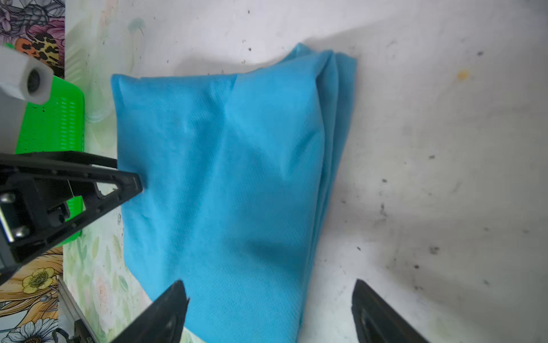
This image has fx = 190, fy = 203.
Measured from the camera, the spot at pixel (492, 315) is 8.4cm away.
Of the spot at pixel (390, 293) and the spot at pixel (489, 133), the camera is closer to the spot at pixel (489, 133).
The z-distance from the camera to the spot at pixel (279, 150) is 11.5cm.
The segment joining the spot at pixel (390, 293) and the spot at pixel (427, 243) has a length of 3.3cm.
distance from the spot at pixel (279, 150) to the spot at pixel (432, 122) is roughly 7.8cm
